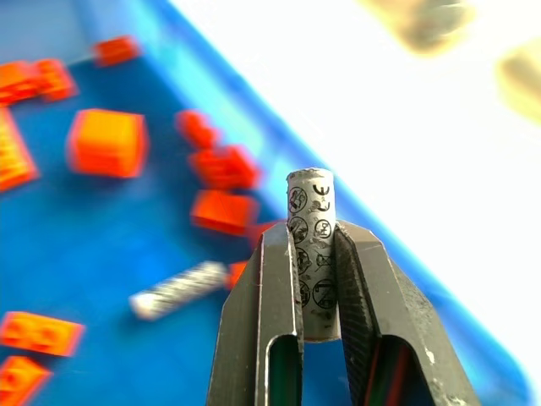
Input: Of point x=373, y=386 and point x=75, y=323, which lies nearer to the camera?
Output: Point x=373, y=386
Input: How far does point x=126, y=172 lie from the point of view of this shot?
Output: Around 19.5 centimetres
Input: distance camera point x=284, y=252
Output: Around 7.5 centimetres
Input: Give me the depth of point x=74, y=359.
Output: Around 15.6 centimetres
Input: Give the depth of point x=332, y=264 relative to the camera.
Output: Around 8.9 centimetres
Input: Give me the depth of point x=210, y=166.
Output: Around 20.8 centimetres
